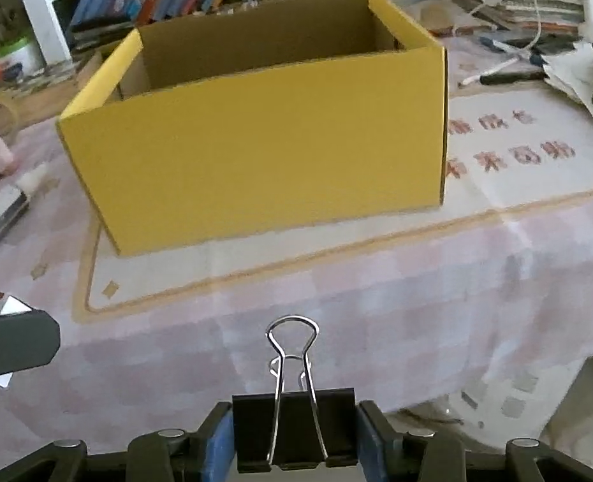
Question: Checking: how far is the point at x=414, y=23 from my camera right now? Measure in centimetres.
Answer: 29.5

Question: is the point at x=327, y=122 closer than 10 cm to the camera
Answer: no

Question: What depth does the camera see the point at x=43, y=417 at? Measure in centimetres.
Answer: 32.0

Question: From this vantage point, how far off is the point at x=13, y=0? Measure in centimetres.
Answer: 80.5

